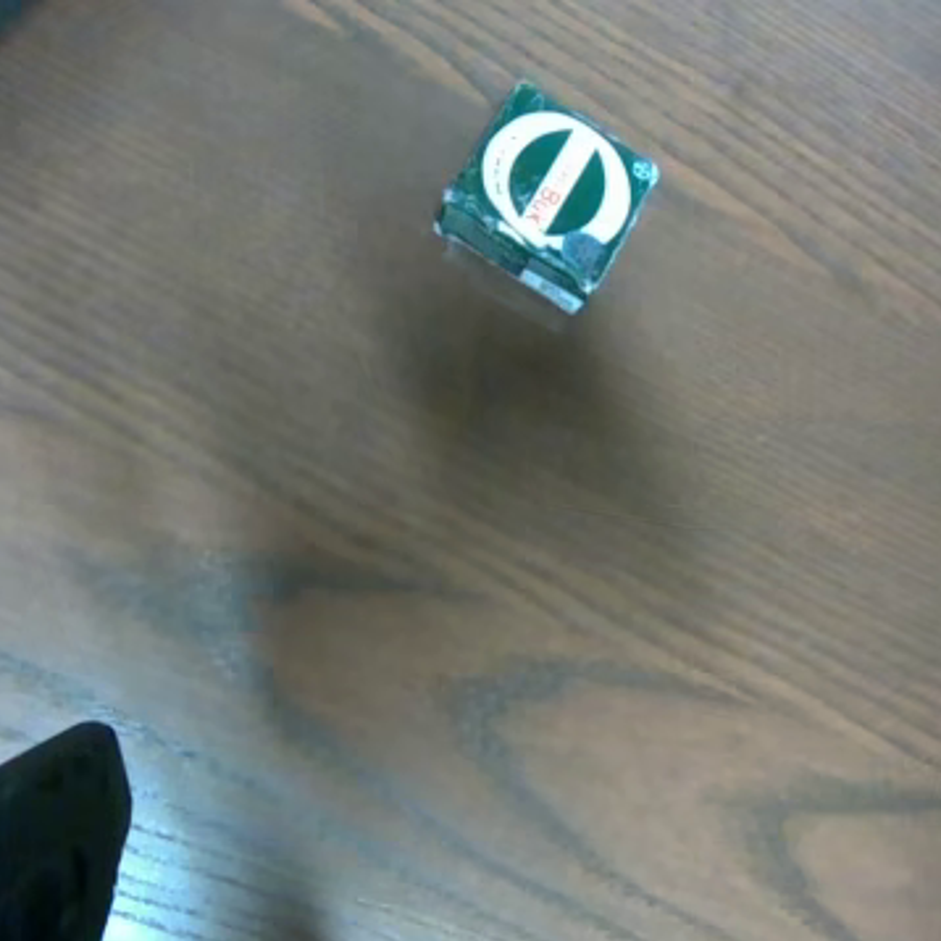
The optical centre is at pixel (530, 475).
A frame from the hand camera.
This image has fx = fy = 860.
x, y, z in inches of the green packet relative to the camera (x forward, y right, z up)?
=> (12.1, 0.3, 4.1)
